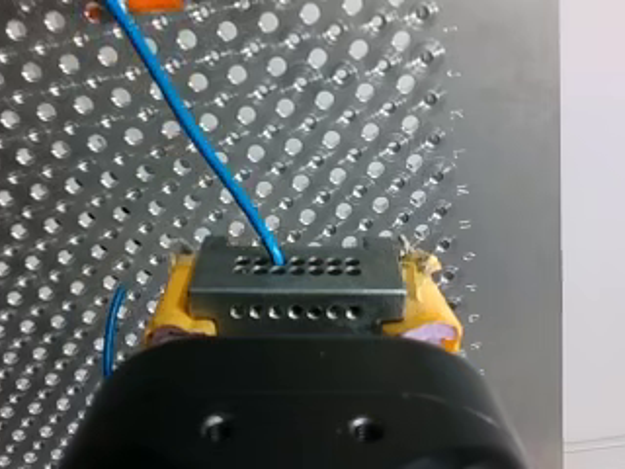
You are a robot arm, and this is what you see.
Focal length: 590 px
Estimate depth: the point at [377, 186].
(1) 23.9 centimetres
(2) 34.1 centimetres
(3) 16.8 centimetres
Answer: (2) 34.1 centimetres
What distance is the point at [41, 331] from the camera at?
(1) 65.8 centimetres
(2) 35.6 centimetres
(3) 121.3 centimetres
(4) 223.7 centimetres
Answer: (2) 35.6 centimetres
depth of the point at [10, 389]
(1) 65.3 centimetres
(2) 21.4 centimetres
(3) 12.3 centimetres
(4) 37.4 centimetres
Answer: (4) 37.4 centimetres
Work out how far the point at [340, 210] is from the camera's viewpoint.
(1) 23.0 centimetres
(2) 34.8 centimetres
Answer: (2) 34.8 centimetres
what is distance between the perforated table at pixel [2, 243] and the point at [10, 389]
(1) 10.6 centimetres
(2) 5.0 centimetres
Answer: (1) 10.6 centimetres
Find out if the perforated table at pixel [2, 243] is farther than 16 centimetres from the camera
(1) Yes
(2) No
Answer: (1) Yes
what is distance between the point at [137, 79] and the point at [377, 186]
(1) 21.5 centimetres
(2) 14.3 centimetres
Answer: (2) 14.3 centimetres
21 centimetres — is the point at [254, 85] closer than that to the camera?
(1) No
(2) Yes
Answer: (1) No
